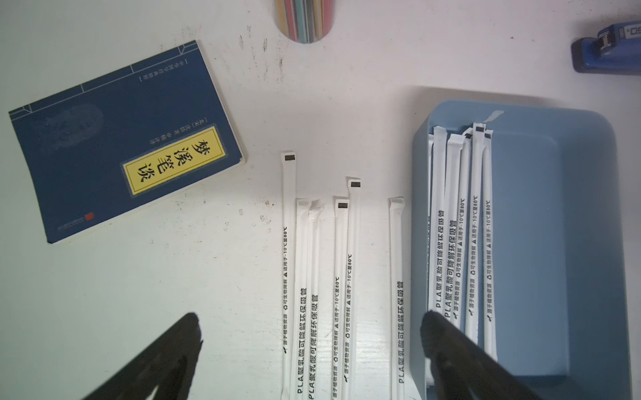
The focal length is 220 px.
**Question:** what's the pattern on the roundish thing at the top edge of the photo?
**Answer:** it has stripes in several muted colours.

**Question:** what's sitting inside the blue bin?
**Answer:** a bunch of thin white wrapped straws is inside the bin.

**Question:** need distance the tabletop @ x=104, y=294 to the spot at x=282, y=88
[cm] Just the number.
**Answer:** 25.5

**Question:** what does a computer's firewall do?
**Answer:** it filters network traffic and blocks connections that aren't allowed.

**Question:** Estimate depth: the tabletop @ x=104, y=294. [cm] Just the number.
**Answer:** 21.1

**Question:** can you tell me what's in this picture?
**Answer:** it's a view down onto a white table with a dark blue book with chinese writing, some paper-wrapped straws, a blue bin holding more of them, and a couple of items at the top edge, with dark gripper fingers at the bottom.

